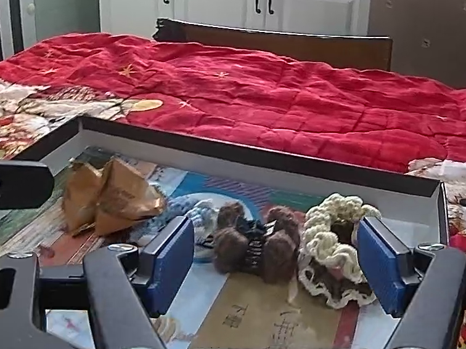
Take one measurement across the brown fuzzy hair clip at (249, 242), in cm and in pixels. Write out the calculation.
Physical span ≈ 5.1 cm
Opposite edges: (213, 239), (298, 246)
Span in the image = √((298 - 213)² + (246 - 239)²) = 85 px
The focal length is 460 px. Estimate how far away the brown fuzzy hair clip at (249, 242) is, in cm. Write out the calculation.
Depth = focal length · physical span / span in the image = 460 · 5.1 / 85 = 27.6 cm
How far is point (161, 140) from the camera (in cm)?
38.0
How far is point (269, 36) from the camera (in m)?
0.867
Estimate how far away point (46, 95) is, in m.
0.530
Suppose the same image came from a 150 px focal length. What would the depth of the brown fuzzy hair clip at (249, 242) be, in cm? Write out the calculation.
Depth = focal length · physical span / span in the image = 150 · 5.1 / 85 = 9.0 cm
